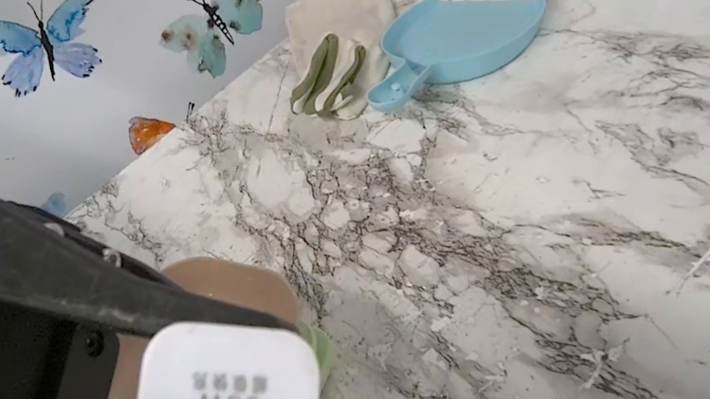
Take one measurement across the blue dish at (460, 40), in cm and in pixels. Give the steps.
True span ≈ 15.2 cm
Edges: (391, 63), (544, 1)
Span in pixels = √((544 − 391)² + (63 − 1)²) = 165 px
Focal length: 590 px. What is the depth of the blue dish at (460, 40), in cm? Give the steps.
Depth = focal length × true span ÷ span in pixels = 590 × 15.2 ÷ 165 = 54.4 cm
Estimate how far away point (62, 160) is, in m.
0.72
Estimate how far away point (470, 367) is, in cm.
35.7
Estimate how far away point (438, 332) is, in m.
0.38
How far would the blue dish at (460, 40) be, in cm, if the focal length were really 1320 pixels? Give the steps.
Depth = focal length × true span ÷ span in pixels = 1320 × 15.2 ÷ 165 = 121.6 cm
